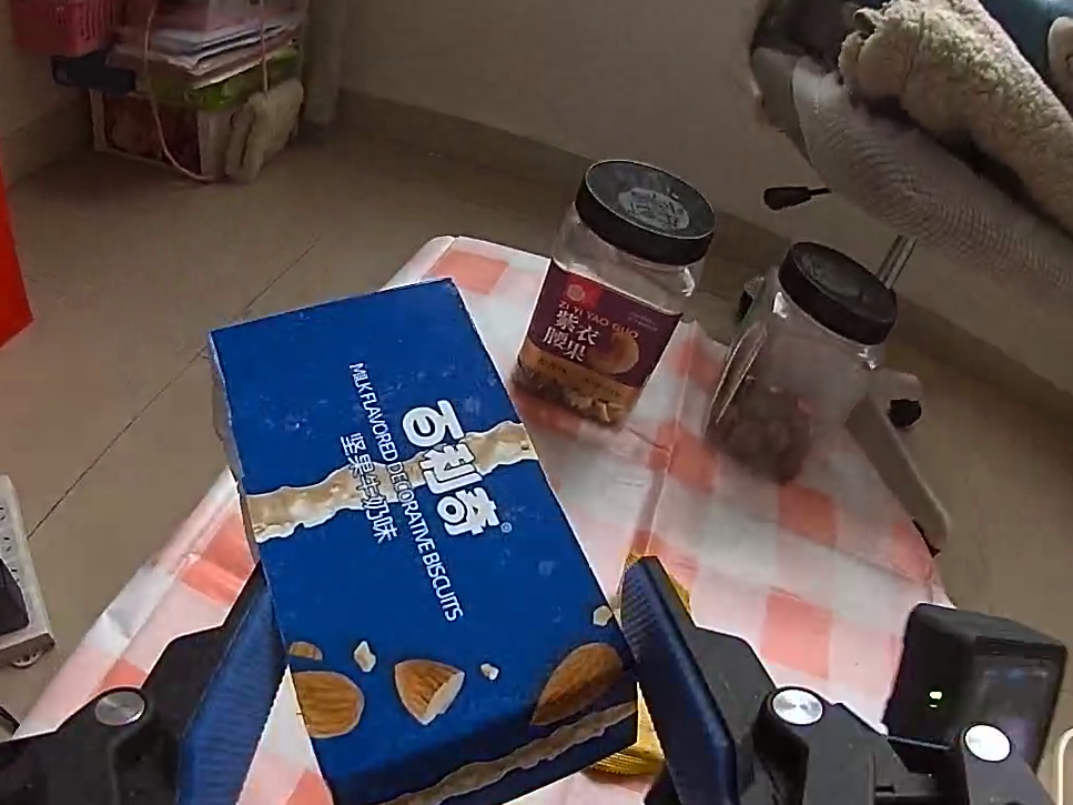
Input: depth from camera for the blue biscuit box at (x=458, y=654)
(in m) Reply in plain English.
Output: Somewhere near 0.106 m.
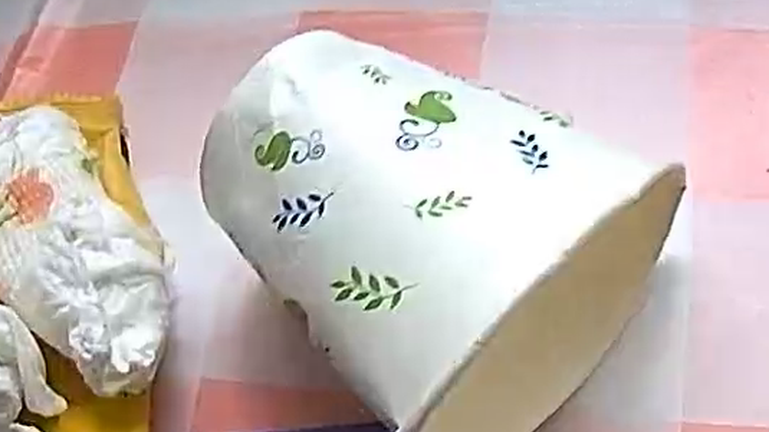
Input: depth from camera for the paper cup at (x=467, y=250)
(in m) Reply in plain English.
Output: Somewhere near 0.149 m.
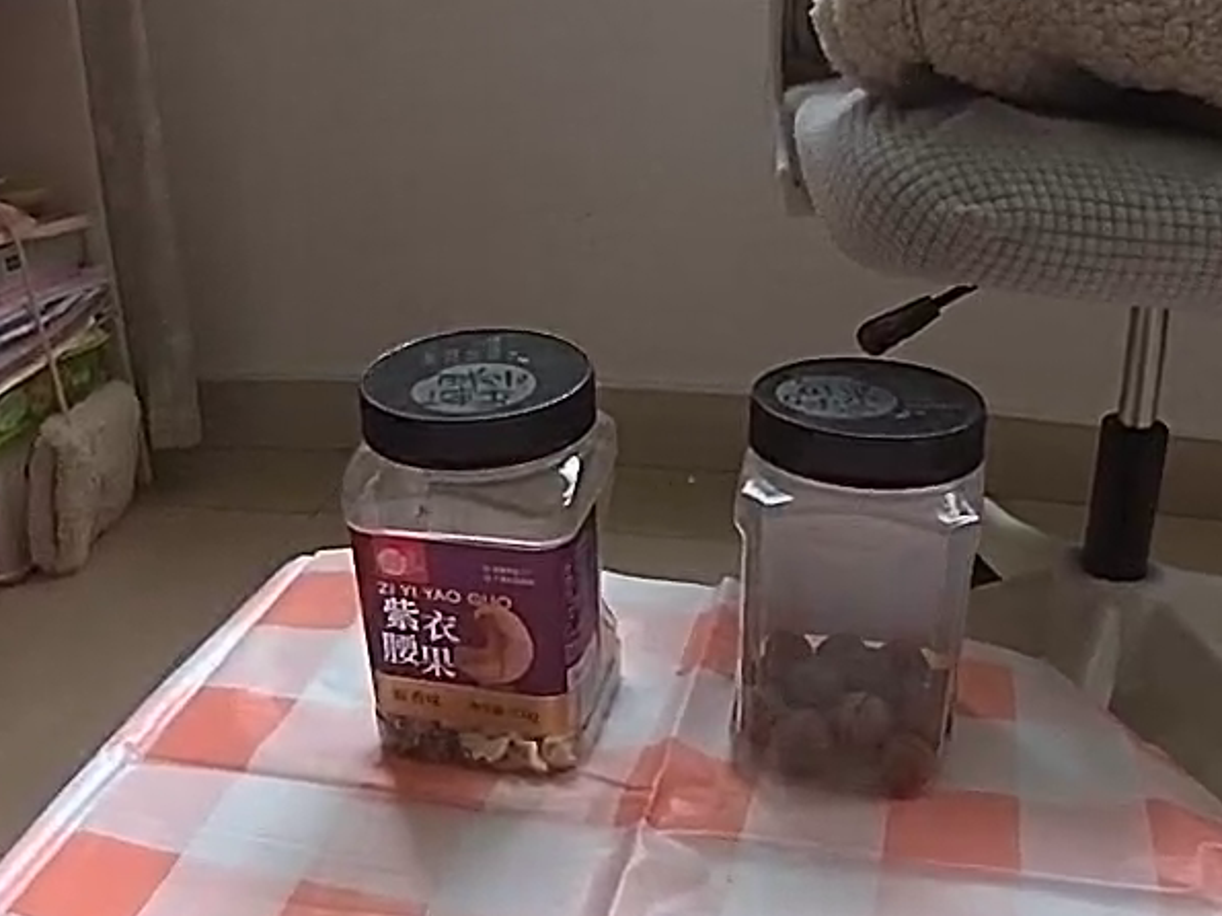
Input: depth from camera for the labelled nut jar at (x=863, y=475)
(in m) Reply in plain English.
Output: Somewhere near 0.461 m.
